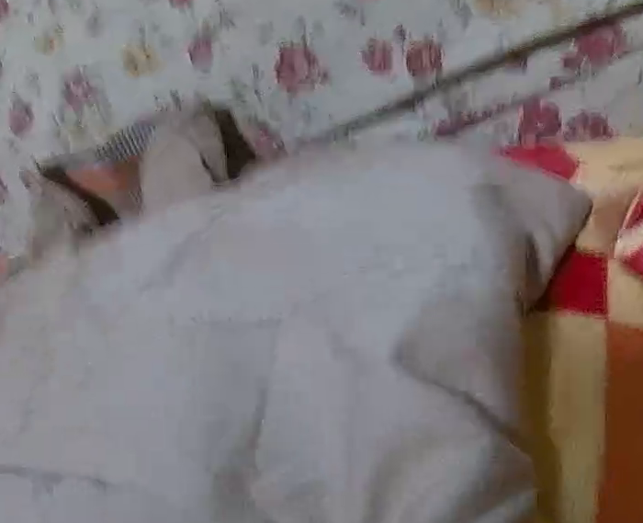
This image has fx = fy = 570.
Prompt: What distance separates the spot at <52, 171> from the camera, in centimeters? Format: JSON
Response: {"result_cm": 36.1}

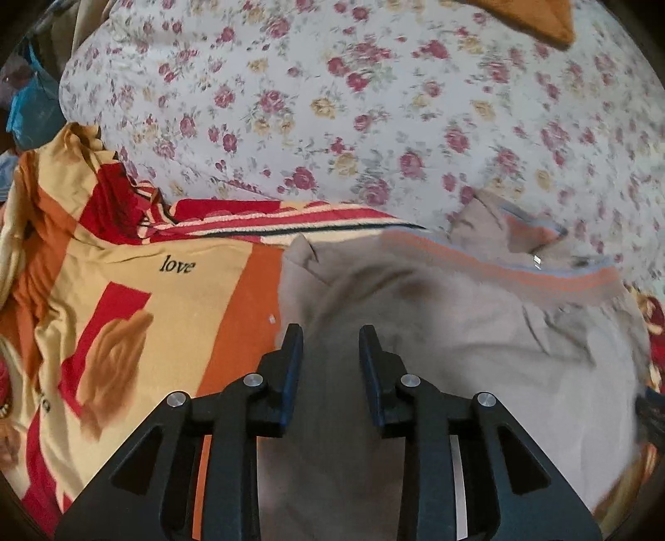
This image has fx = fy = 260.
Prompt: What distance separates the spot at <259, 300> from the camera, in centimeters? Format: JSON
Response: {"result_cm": 20.6}

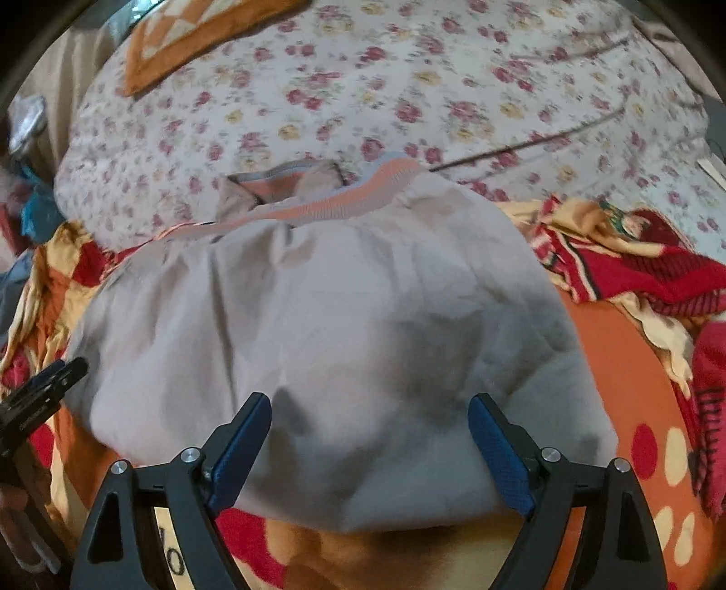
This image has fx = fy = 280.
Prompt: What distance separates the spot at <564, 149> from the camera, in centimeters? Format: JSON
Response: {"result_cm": 22.1}

